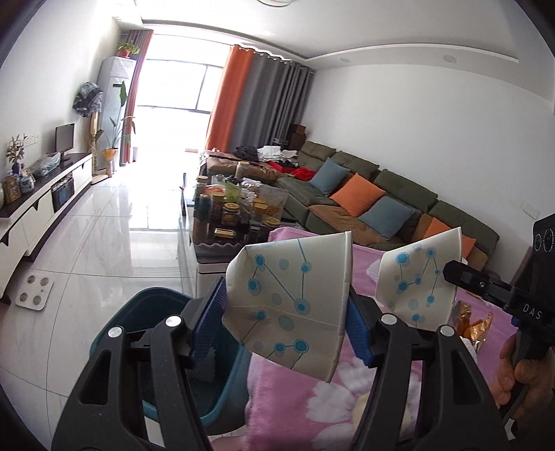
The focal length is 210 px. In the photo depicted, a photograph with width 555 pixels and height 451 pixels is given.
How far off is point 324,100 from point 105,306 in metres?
3.78

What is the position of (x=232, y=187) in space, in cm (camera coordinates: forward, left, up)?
(117.0, 26.9, 20.6)

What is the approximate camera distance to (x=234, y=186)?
1158mm

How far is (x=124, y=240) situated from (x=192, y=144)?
3.18 m

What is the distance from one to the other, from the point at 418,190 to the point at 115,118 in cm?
374.2

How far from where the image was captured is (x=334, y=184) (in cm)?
222.1

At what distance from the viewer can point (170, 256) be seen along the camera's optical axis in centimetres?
135.5

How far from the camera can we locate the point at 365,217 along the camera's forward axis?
176.7 cm

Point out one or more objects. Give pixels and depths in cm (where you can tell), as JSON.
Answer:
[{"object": "TV cabinet", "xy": [37, 198]}, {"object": "cluttered coffee table", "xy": [235, 215], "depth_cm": 107.9}, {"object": "green sofa", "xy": [381, 194], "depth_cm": 178.4}, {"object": "teal bin", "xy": [145, 316], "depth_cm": 28.0}]

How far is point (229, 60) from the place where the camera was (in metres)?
2.64

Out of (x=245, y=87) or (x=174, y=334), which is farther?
(x=245, y=87)

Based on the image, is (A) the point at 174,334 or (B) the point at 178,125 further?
(B) the point at 178,125

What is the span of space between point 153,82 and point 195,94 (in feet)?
3.10

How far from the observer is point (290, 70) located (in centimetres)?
309.5

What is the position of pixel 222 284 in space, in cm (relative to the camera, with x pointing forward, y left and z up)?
(10.1, 2.9, -3.0)

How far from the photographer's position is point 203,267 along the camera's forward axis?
31.13 inches

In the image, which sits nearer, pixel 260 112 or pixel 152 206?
pixel 152 206

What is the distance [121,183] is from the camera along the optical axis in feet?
7.04
